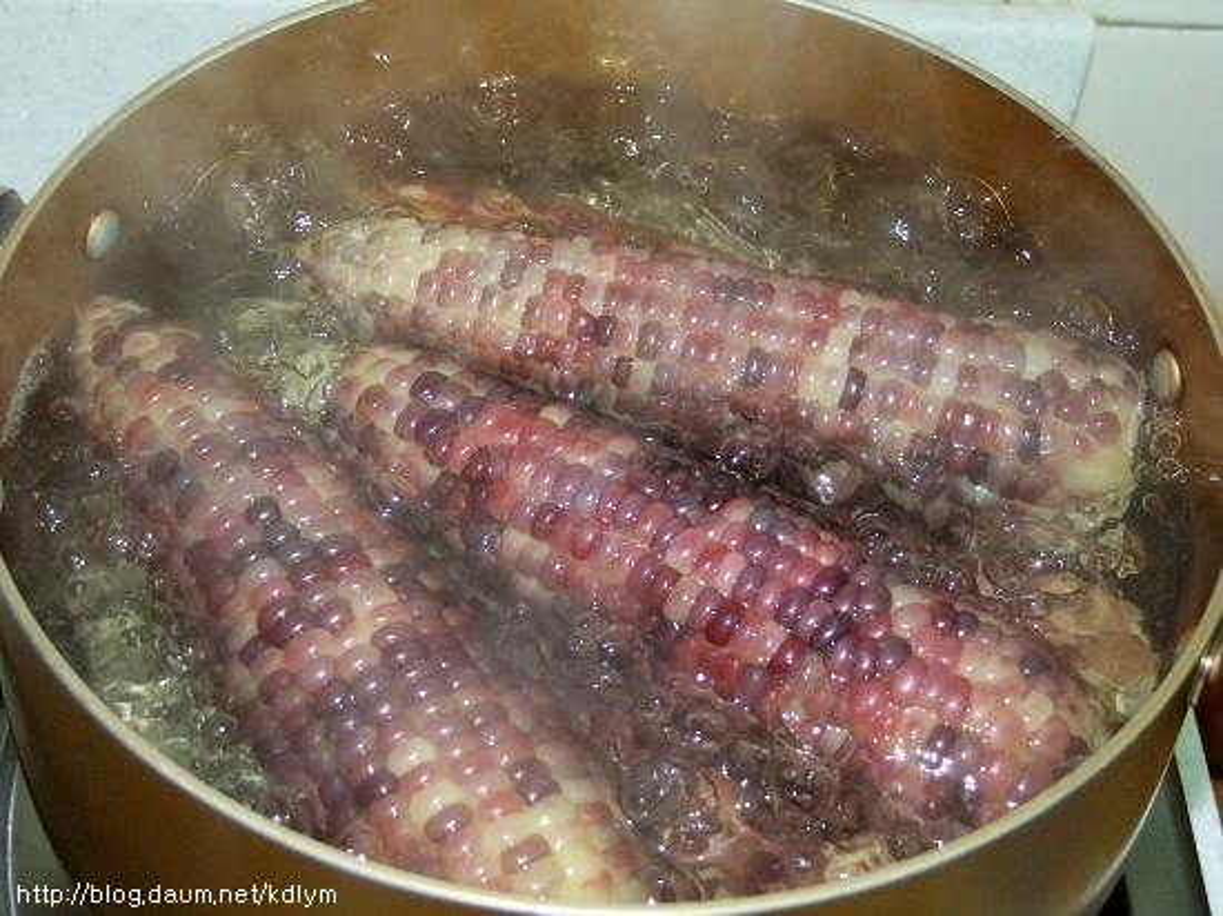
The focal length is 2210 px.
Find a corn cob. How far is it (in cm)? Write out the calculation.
Position in the image: (752, 363)
Opposite edges: (299, 256), (1126, 450)
Size in the image = sqrt((1126 - 299)^2 + (450 - 256)^2) = 849 px
Actual size ≈ 17.0 cm
Depth = focal length * actual size / size in the image = 2210 * 17.0 / 849 = 44.3 cm
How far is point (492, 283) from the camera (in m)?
0.45
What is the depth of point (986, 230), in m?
0.48
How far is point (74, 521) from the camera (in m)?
0.43
